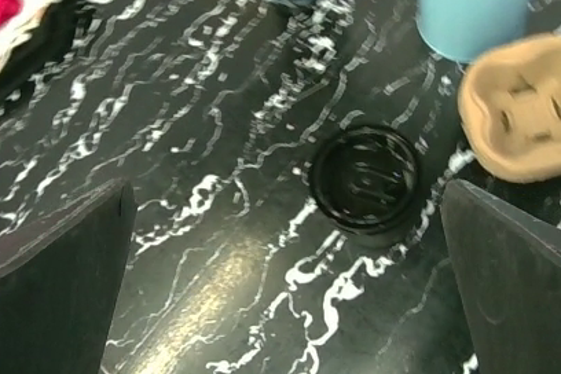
Which way should the wrist camera pan, left or right, to bring the lid at pixel (365, 168) to the middle of the image? Right
Taking min over x of the image's centre point and the lid at pixel (365, 168), which would be picked, the object or the centre? The centre
